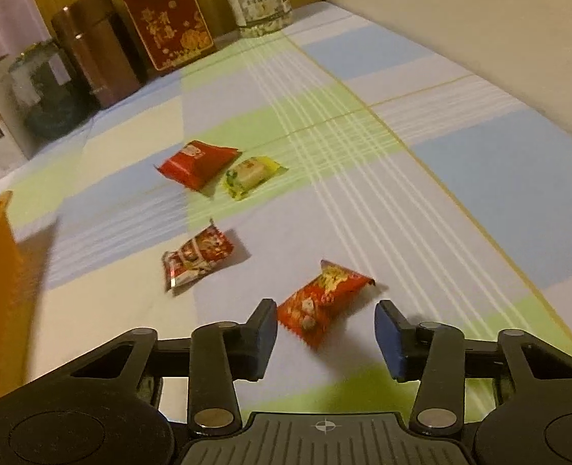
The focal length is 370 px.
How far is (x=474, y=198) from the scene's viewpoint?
21.8 cm

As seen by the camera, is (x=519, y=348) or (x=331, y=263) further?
(x=331, y=263)

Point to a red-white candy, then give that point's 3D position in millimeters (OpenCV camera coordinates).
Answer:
(195,255), at (-59, 15, 243)

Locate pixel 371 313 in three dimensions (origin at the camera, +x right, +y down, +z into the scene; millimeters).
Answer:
(44, 42, 190)

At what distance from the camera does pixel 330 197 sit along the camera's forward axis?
260mm

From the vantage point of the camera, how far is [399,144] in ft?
0.91

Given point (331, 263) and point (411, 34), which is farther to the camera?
point (411, 34)

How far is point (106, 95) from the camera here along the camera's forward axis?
55.9 cm

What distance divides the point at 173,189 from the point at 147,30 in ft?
1.18

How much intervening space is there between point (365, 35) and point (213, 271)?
1.256ft

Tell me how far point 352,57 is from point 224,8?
34.7 cm

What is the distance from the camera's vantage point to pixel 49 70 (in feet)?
1.66

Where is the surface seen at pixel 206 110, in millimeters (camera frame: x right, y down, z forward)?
(-95, -142, 425)

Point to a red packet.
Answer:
(195, 164)

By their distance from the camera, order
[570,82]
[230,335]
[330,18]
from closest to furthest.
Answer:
[230,335], [570,82], [330,18]

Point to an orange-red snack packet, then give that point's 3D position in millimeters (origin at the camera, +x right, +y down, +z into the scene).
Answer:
(320, 303), at (17, 35, 184)

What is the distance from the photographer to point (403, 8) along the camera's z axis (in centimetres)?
39.5

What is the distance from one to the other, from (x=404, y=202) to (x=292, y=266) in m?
0.08

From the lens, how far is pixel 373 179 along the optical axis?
259 mm

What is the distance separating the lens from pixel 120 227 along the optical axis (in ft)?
1.04

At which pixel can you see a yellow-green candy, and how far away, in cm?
(251,175), 28.8 cm
